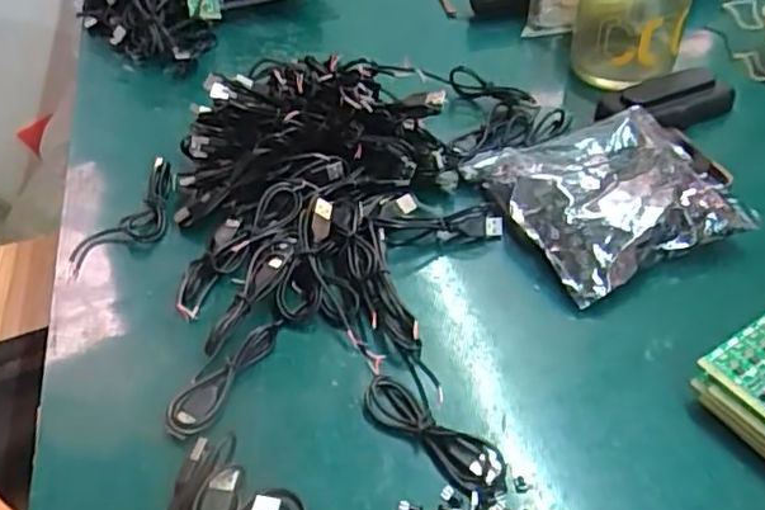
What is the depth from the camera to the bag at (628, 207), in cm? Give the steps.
Opposite edges: (460, 167), (757, 224)
Actual span parallel to the image plane: about 21.1 cm
Apparent span = sqrt((757 - 460)^2 + (224 - 167)^2) = 302 px
Focal length: about 710 px
Depth = focal length * actual span / apparent span = 710 * 21.1 / 302 = 49.6 cm
